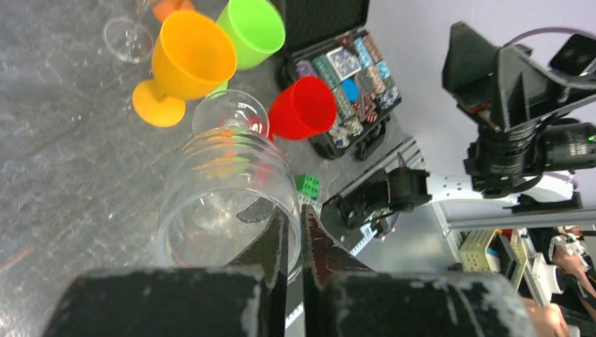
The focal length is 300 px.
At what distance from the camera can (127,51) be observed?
436mm

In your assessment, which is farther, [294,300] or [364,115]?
[364,115]

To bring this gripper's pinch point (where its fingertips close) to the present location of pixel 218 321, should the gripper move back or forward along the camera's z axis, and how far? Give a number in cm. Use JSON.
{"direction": "back", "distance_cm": 11.9}

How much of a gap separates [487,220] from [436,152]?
0.814 ft

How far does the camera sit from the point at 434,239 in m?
0.87

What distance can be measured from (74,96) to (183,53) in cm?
16.0

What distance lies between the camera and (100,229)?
37.3 cm

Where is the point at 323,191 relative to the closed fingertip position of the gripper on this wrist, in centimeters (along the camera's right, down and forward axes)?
(4.5, 2.7, 47.8)

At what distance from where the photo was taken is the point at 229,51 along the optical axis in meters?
0.36

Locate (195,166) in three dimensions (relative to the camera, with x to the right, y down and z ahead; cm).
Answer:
(-5.2, -0.2, 14.7)

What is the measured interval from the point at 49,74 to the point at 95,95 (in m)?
0.05

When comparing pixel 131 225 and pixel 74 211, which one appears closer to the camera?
pixel 74 211

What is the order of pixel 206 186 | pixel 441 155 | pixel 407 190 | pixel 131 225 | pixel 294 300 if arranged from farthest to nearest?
pixel 441 155, pixel 407 190, pixel 131 225, pixel 206 186, pixel 294 300

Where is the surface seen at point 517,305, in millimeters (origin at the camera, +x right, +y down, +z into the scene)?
(23, 14, 32)

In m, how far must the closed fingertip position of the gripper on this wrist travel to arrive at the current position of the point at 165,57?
0.24

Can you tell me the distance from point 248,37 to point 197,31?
112 mm

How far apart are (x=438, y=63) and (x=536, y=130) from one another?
0.51 metres

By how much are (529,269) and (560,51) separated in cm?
105.8

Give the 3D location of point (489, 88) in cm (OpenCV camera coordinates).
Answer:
(20.5, -8.9, 33.1)

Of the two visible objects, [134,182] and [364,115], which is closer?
[134,182]

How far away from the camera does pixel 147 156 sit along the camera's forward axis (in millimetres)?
426

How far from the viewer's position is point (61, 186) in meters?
0.36

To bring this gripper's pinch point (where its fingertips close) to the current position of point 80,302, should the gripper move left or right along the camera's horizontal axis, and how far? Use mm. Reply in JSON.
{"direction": "left", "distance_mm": 21}

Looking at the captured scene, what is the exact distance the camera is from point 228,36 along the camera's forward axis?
1.154 feet

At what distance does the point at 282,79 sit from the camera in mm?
587

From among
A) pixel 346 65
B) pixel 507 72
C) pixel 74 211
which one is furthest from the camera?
pixel 346 65

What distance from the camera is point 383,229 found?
71.4 cm
